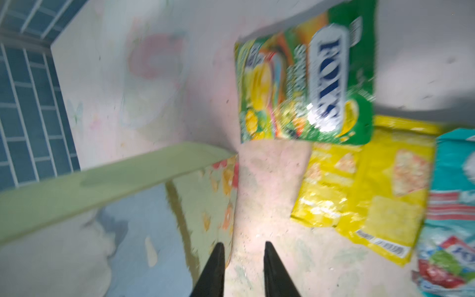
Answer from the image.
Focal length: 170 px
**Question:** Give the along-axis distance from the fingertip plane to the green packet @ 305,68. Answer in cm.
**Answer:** ~13.8 centimetres

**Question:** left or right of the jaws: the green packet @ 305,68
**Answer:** right

